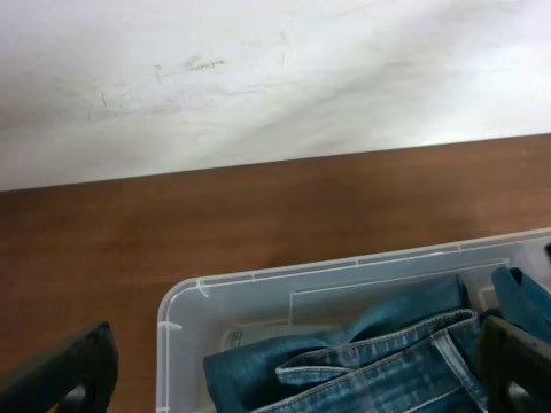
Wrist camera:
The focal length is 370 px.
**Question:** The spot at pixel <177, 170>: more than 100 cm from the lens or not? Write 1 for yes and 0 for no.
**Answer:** 0

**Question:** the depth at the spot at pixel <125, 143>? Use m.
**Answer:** 0.448

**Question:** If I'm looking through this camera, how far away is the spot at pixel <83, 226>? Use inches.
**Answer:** 19.2

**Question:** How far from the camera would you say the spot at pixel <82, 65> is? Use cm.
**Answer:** 34.4

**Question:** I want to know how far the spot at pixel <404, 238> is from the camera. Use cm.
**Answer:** 43.0

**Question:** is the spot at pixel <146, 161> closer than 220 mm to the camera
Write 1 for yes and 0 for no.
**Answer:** 0

